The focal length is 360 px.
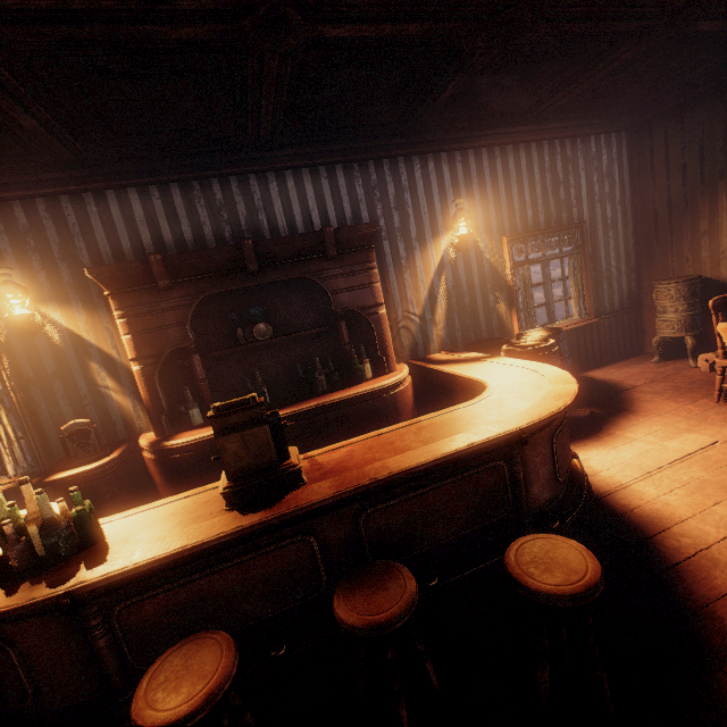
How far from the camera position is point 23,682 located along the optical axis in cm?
186

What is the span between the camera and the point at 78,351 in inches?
162

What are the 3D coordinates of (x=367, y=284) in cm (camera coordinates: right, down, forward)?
(5, -100, 461)

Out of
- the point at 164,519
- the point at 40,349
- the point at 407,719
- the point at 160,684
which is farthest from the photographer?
the point at 40,349

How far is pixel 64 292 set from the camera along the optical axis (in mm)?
4023

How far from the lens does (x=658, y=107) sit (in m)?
5.48

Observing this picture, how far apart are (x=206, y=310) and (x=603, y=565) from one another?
4.49m

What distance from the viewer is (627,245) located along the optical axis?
6305 mm

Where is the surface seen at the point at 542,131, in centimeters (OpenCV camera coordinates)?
(270, -351, 549)

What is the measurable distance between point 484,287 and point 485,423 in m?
3.49

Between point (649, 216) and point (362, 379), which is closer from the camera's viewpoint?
point (362, 379)

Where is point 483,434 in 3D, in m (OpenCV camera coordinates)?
(0.80, 0.47, 2.42)

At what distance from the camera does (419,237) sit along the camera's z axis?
5.17m

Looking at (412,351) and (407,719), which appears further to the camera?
(412,351)

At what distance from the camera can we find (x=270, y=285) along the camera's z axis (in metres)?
4.60

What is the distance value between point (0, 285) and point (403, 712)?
5185 millimetres

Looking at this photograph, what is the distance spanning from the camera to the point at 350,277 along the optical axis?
4.53m

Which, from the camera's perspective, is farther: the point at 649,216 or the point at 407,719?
the point at 649,216

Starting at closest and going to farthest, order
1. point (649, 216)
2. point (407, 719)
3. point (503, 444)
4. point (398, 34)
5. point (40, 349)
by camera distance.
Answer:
point (407, 719) → point (503, 444) → point (398, 34) → point (40, 349) → point (649, 216)

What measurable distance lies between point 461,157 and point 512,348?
9.39 feet

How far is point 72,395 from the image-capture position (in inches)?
164

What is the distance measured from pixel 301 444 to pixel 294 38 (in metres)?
3.63

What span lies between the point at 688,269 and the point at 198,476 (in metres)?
7.57
